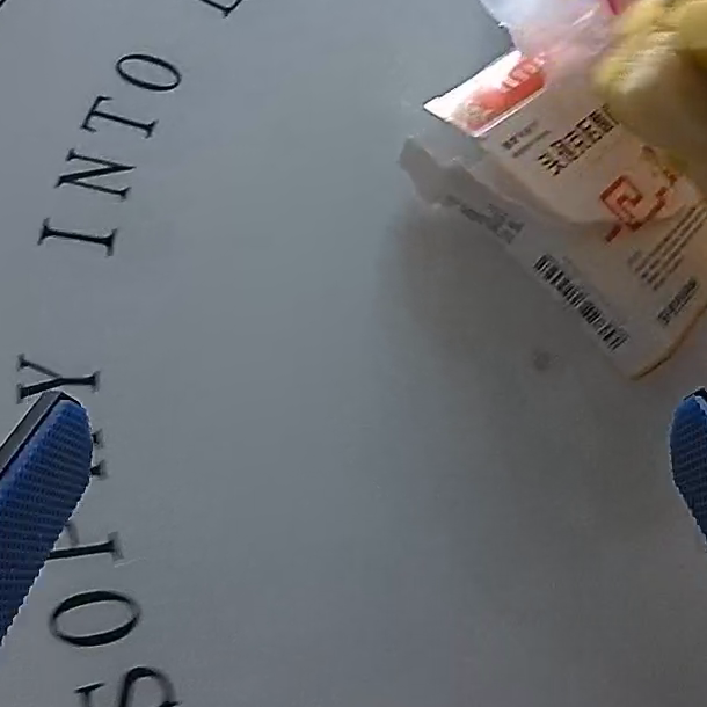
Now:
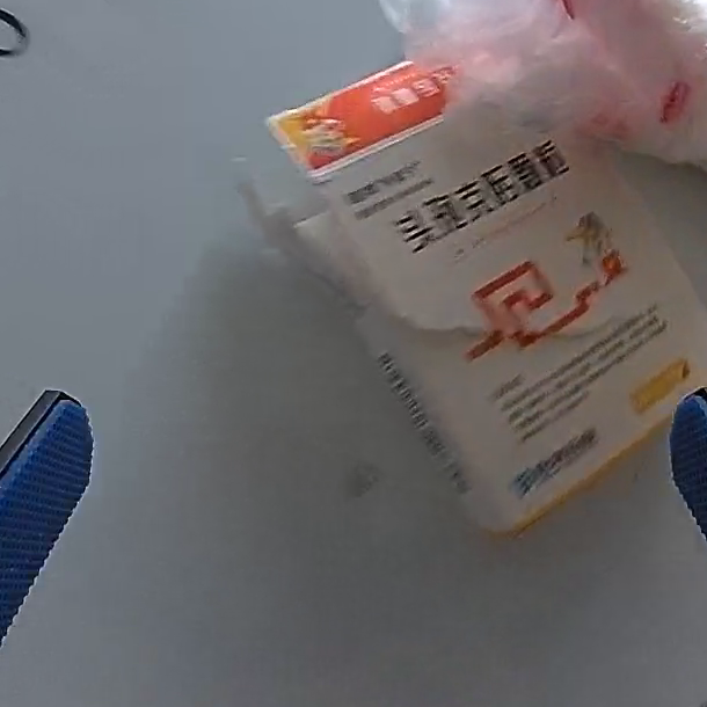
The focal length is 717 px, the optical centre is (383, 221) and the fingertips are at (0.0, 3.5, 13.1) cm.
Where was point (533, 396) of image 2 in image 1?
[651, 262]
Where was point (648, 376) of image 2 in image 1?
out of view
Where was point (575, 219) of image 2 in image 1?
[639, 148]
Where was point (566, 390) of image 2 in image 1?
[668, 255]
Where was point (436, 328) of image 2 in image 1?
[583, 221]
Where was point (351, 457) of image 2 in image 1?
[527, 348]
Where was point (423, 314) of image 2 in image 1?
[574, 212]
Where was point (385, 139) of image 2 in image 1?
[513, 107]
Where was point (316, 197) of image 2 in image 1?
[480, 149]
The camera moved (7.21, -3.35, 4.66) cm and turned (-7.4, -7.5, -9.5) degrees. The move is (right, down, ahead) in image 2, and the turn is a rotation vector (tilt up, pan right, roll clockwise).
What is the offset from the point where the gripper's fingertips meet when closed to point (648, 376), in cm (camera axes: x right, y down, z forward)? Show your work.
In image 1: out of view, so can't triangulate
Depth by eye ≈ 14.4 cm
Right of the camera ≈ 5.7 cm
Down from the camera ≈ 3.3 cm
From the fingertips = (right, down, depth) − fingertips = (5.7, 3.3, 14.4) − (0.0, 3.5, 13.1) = (5.7, -0.2, 1.3) cm
If I closed now, would that point be between the fingertips? no
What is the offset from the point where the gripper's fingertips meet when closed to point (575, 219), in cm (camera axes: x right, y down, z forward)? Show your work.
In image 1: (639, 148)
Lens distortion: too large to triangulate
Depth by eye ≈ 14.6 cm
Right of the camera = (x − centre x) × depth ÷ focal length = (575 − 383) × 14.6 ÷ 717 = 3.9 cm
Down from the camera = (y − centre y) × depth ÷ focal length = (219 − 221) × 14.6 ÷ 717 = 0.0 cm
From the fingertips = (right, down, depth) − fingertips = (3.9, 0.0, 14.6) − (0.0, 3.5, 13.1) = (3.9, -3.5, 1.5) cm
If I closed now, would that point be between the fingertips? no
